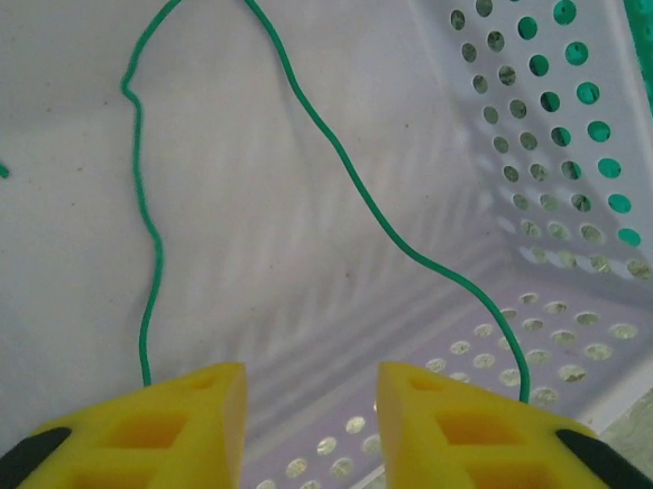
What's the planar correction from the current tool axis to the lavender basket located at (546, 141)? The alignment correction needed for the lavender basket located at (546, 141) in the end effector's frame is 3.7 inches to the right and 1.0 inches up.
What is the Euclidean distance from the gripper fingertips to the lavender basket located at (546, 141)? The lavender basket located at (546, 141) lies roughly 5.5 inches from the fingertips.
